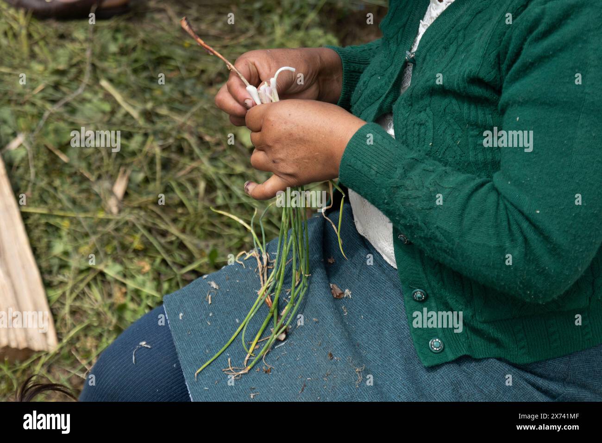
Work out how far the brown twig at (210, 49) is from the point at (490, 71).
The distance separating the brown twig at (210, 49) and the point at (490, 71) is roughly 0.335 m.
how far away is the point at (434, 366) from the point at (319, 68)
The Euclidean distance from the point at (319, 68) to the point at (434, 366) measures 0.429 m.
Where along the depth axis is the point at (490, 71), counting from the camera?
The camera depth at the point at (490, 71) is 0.949 m.
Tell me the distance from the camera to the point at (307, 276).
The depth of the point at (307, 276) is 1.133 m.
